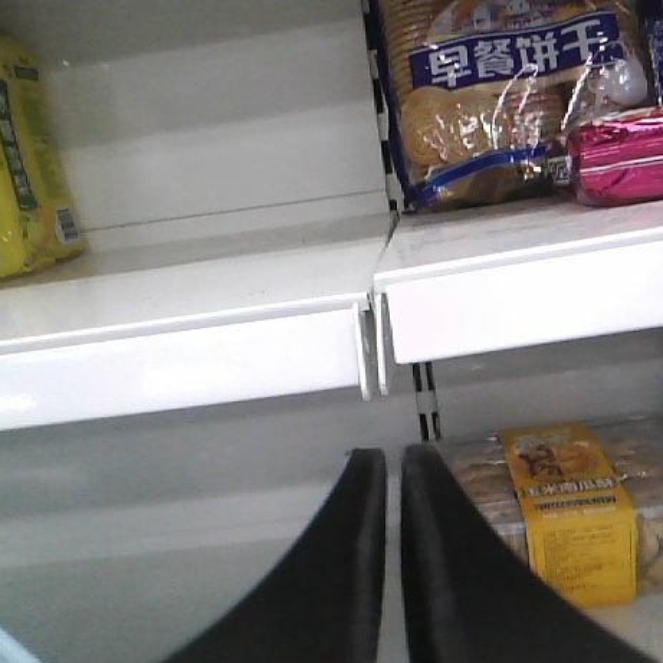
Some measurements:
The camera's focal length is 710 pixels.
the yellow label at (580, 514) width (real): 7.3 cm
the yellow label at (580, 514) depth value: 47.9 cm
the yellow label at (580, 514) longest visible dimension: 14.4 cm
